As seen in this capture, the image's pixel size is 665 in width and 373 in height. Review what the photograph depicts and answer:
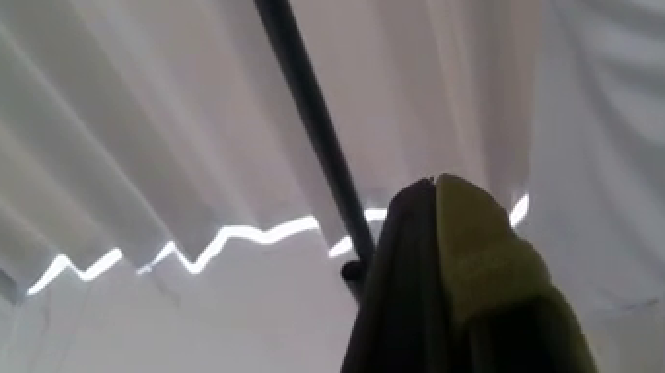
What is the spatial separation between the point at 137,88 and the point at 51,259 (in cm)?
70.9

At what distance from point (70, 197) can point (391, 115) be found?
788 millimetres

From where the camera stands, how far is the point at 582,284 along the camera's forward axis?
2.463 feet

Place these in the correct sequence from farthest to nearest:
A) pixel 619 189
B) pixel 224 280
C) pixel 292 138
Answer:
pixel 224 280
pixel 292 138
pixel 619 189

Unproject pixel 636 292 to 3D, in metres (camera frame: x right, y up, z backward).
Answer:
(0.343, -0.119, -0.683)

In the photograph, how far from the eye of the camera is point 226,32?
3.887 ft

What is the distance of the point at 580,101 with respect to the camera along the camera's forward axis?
58.4cm

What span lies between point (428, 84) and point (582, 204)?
25.55 inches

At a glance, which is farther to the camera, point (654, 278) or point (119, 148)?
point (119, 148)

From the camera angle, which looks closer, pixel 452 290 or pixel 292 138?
pixel 452 290

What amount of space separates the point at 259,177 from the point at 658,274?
3.369 ft

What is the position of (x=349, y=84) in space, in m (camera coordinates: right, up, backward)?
(0.038, 0.205, -1.298)

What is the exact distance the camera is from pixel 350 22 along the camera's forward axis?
117.2 centimetres

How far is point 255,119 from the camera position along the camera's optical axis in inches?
53.63

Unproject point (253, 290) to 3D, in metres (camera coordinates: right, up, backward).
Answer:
(-0.188, -0.257, -1.572)

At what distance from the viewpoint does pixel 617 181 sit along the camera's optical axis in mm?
610

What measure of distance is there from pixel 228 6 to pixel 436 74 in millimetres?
410

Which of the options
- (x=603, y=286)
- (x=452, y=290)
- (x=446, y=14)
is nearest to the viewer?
(x=452, y=290)

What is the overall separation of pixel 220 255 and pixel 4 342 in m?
0.598

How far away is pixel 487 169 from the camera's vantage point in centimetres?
140.3

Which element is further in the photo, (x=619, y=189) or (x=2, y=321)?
(x=2, y=321)

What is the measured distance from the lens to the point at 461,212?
103 mm

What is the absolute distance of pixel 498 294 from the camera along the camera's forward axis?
3.38 inches
